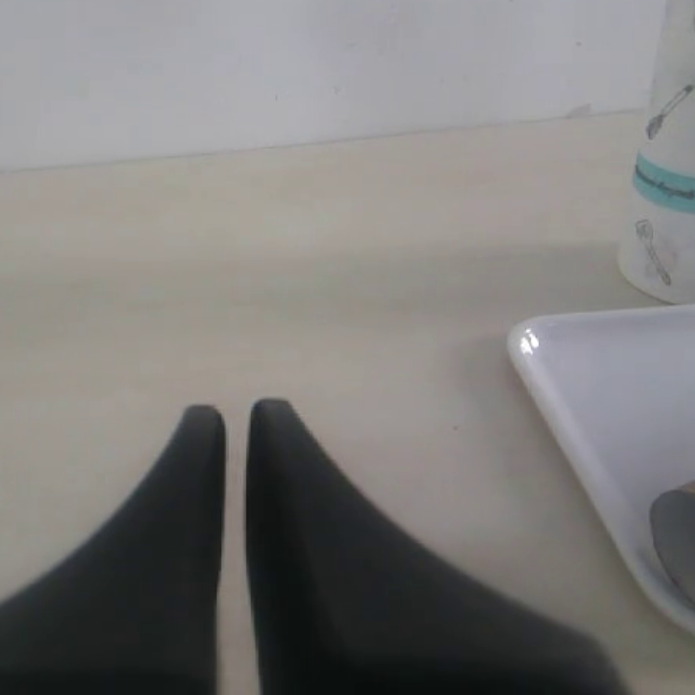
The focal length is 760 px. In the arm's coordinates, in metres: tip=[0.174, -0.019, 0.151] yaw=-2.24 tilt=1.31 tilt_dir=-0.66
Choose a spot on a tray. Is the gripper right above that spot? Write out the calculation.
Tray: pixel (609, 417)
Where the gripper would land: below the picture
Gap right in the picture ≈ 0.163 m
Gap up in the picture ≈ 0.175 m
Picture right, in the arm's axes = (cos(yaw), sin(yaw)) = (cos(-2.24), sin(-2.24)) = (-0.620, -0.784)
Picture up, in the arm's axes = (-sin(yaw), cos(yaw)) = (0.784, -0.620)
Move = gap right × picture right + gap up × picture up = 0.163 × (-0.620, -0.784) + 0.175 × (0.784, -0.620) = (0.036, -0.236) m
Goal = tip + move = (0.174, -0.019) + (0.036, -0.236) = (0.210, -0.255) m
Distance to move = √(0.036² + (-0.236)²) = 0.239 m
Lined up (within 0.02 m)? 0.239 ≥ 0.02, so no
